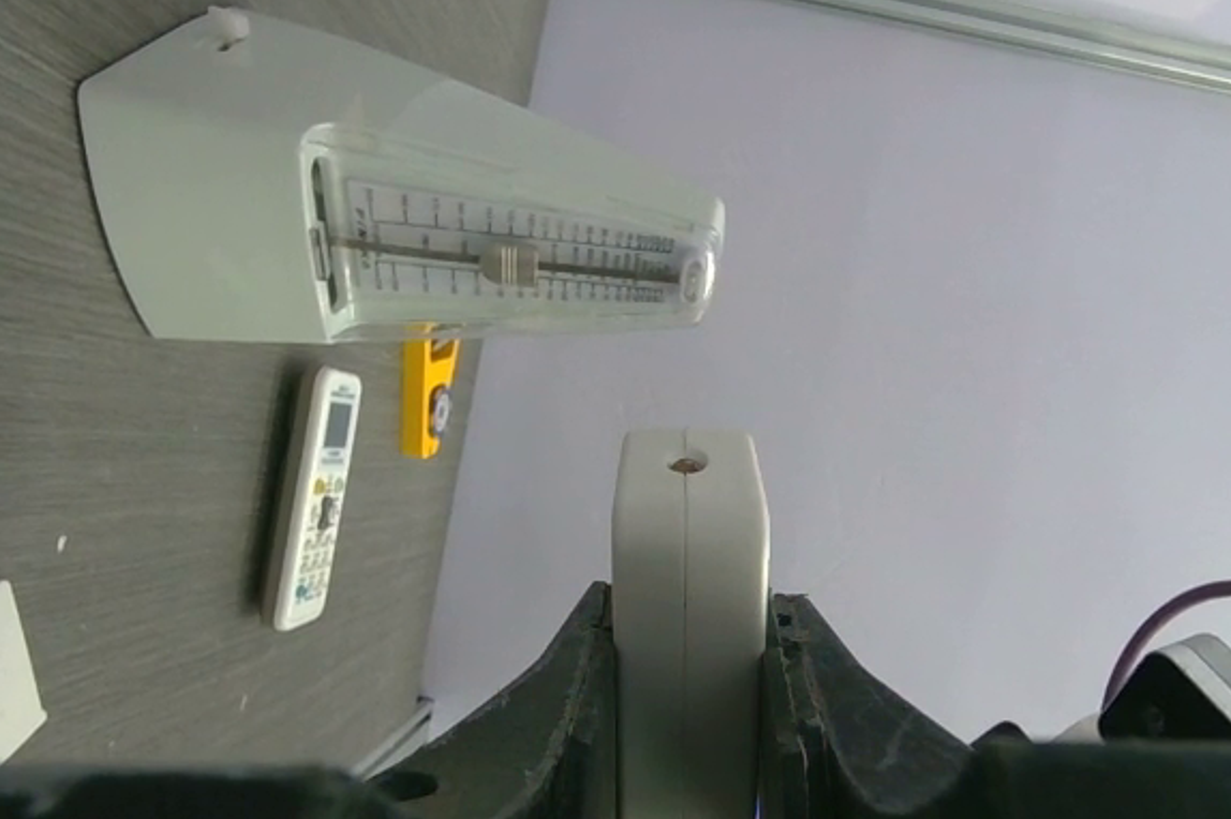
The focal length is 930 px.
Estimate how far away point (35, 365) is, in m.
0.280
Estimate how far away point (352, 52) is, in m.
0.339
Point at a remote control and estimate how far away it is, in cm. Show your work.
Location: (314, 492)
Edges: (290, 629), (334, 369)
Size in the image = √((334 − 290)² + (629 − 369)²) = 264 px
Physical size ≈ 13.1 cm
Distance = focal length × physical size / size in the image = 930 × 13.1 / 264 = 46.1 cm
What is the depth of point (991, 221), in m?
0.871
